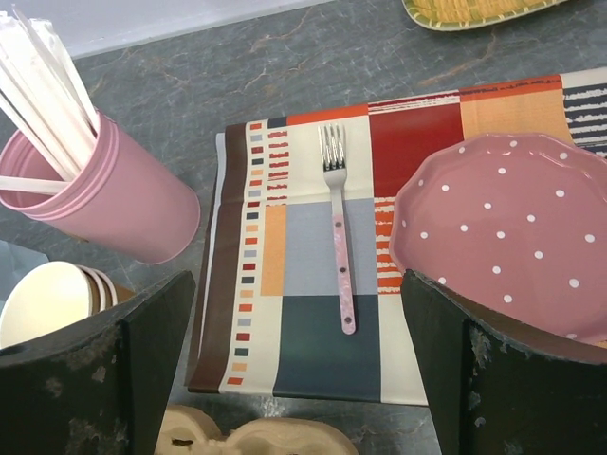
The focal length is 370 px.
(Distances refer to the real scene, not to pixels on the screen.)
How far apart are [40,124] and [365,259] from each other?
312 mm

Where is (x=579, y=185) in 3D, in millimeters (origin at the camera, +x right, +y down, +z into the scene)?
(237, -37, 314)

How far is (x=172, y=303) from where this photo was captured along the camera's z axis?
0.127m

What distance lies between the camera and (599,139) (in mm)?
332

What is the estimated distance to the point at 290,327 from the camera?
34.9cm

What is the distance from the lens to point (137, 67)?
1.850 ft

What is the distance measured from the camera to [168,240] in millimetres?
395

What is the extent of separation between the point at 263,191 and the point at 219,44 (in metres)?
0.266

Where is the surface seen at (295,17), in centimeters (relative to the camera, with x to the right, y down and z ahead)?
(-0.9, -29.1, 50.8)

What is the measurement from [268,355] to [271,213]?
0.145 meters

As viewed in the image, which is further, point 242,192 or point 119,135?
point 242,192

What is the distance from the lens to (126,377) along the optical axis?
0.094m

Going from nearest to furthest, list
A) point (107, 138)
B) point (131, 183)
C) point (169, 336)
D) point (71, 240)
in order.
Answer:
point (169, 336) < point (107, 138) < point (131, 183) < point (71, 240)

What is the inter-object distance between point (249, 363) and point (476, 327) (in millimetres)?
292

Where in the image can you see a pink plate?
(512, 237)

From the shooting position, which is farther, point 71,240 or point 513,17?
point 71,240

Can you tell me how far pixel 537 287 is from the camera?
29.6cm

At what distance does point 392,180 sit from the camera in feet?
1.229

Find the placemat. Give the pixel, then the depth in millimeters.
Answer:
(299, 284), 362 millimeters
